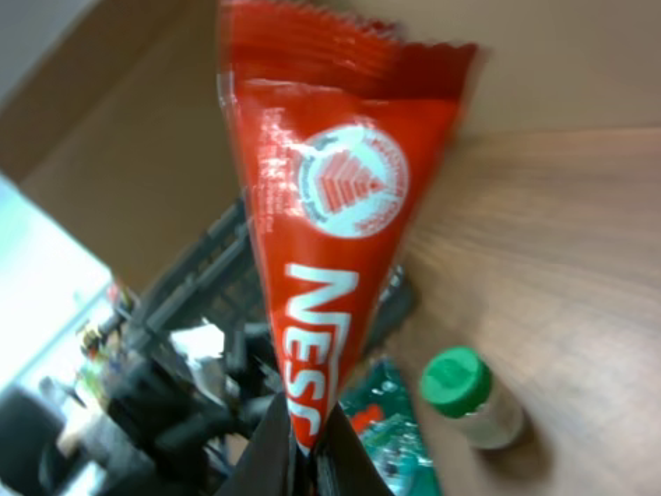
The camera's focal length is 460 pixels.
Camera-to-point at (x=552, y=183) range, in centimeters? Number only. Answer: 69.4
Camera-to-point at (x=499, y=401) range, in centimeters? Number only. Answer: 42.4
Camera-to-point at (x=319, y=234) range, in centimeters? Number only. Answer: 6.2
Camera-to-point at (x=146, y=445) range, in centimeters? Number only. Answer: 47.8
